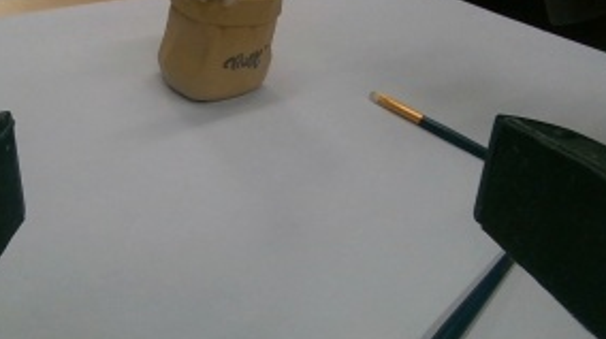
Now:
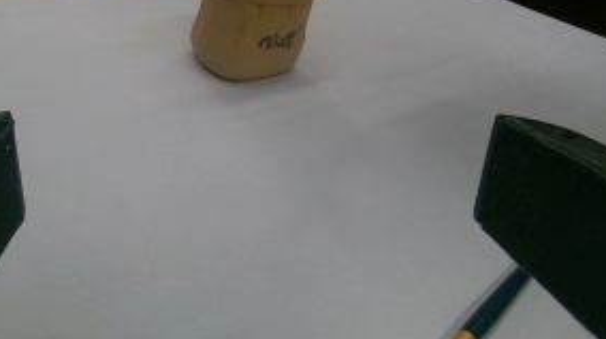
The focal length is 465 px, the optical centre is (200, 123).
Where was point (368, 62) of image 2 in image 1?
[337, 76]
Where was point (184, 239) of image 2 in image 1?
[147, 270]
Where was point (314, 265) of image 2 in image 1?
[278, 290]
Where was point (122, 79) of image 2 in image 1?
[89, 105]
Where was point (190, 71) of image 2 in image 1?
[159, 93]
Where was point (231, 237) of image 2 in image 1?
[195, 265]
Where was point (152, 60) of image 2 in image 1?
[120, 84]
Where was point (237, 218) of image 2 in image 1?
[202, 245]
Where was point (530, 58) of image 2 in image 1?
[497, 64]
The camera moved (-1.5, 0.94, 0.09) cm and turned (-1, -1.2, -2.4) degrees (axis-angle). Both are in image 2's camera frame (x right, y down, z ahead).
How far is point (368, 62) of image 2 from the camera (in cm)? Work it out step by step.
Match in image 1: (337, 76)
Lens distortion: small
With the camera's turn undone = (337, 76) rotated by (1, 1.2, 2.4) degrees = (350, 73)
Disparity in x = 350 - 368 = -18 px
Pixels from centre = 350 - 200 = 150 px
Depth = (focal length · move right - pixels from centre · move ahead) / disparity = (465 · (-1.5) - 150 · 0.09) / (-18) = (-697.5 - 13.5) / (-18) = -711 / (-18) = 39.5 cm
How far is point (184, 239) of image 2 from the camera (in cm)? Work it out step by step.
Match in image 1: (147, 270)
Lens distortion: small
With the camera's turn undone = (147, 270) rotated by (1, 1.2, 2.4) degrees = (151, 259)
Disparity in x = 151 - 184 = -33 px
Pixels from centre = 151 - 200 = -49 px
Depth = (focal length · move right - pixels from centre · move ahead) / disparity = (465 · (-1.5) - (-49) · 0.09) / (-33) = (-697.5 - (-4.41)) / (-33) = -693.09 / (-33) = 21.0 cm
